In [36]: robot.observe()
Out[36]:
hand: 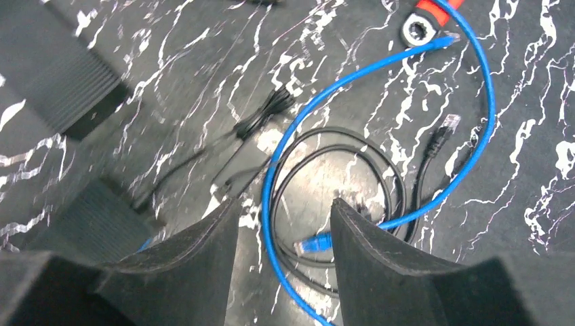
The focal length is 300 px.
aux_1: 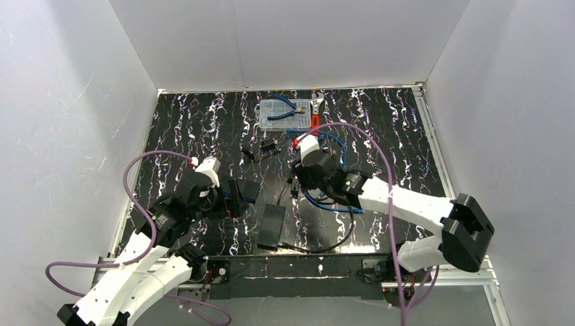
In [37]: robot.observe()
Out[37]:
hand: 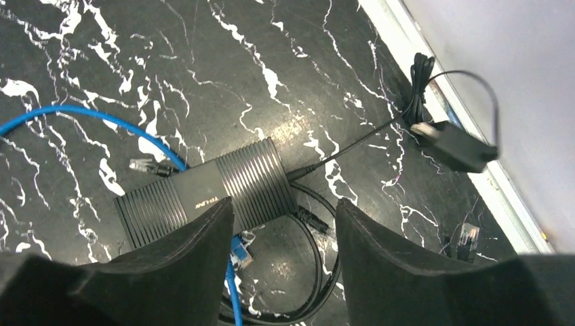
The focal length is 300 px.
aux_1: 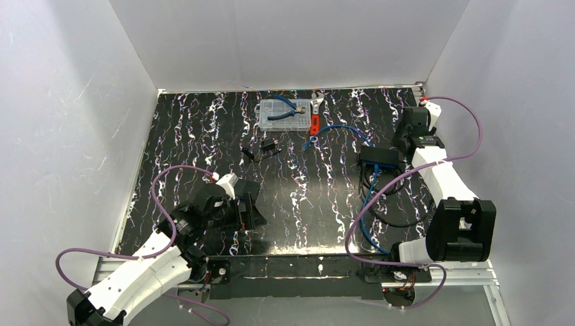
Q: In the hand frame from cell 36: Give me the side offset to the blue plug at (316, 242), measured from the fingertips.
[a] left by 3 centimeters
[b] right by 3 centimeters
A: b
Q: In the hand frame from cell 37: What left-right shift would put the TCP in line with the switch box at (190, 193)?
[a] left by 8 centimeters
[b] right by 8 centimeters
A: a
